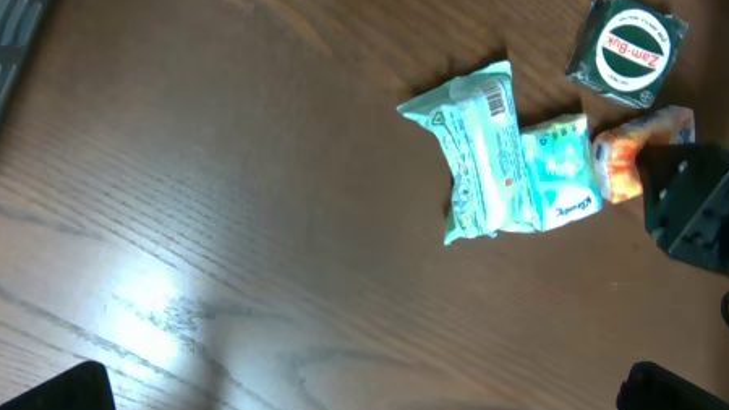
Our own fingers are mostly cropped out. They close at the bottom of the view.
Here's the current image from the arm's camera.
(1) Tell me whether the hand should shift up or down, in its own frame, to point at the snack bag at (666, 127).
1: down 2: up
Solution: 1
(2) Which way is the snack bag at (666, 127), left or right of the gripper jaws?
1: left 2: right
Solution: 2
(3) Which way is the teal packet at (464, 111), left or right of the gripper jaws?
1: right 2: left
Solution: 1
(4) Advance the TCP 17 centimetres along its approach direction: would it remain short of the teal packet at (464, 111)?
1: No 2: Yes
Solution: 2
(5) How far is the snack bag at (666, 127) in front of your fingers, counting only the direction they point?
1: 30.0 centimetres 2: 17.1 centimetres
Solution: 1
